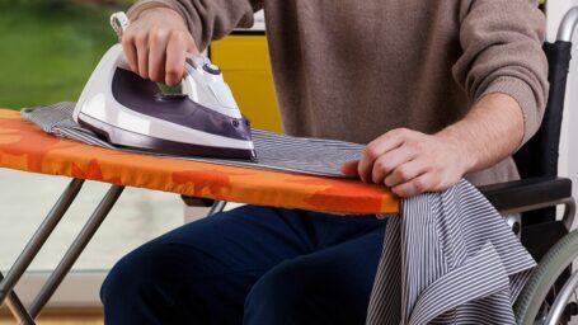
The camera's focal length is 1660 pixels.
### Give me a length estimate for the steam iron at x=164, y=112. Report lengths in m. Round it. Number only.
0.3

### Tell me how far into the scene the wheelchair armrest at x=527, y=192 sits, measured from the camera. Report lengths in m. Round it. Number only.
2.8

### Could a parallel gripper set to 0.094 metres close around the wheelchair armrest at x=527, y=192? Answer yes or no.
yes

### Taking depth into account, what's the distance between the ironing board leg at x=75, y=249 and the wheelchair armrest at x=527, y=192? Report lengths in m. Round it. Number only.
0.8

